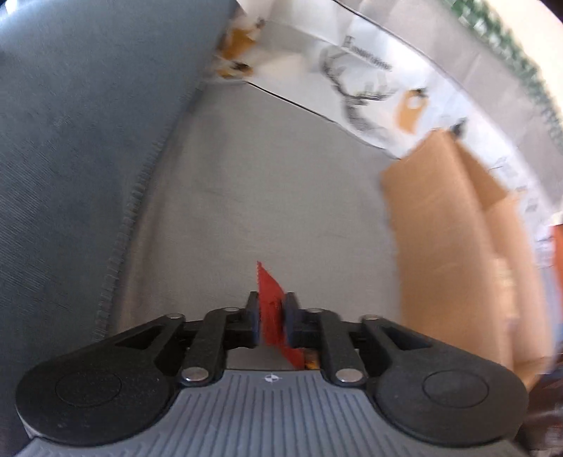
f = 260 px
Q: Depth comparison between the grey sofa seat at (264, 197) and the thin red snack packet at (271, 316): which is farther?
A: The grey sofa seat, I'd say.
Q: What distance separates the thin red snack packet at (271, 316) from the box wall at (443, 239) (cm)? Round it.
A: The distance is about 23 centimetres.
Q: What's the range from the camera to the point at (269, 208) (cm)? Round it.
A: About 26 centimetres.
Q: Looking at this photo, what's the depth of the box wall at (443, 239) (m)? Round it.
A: It's roughly 0.25 metres from the lens.
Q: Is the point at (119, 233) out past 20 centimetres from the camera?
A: No
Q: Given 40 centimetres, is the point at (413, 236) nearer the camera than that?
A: Yes
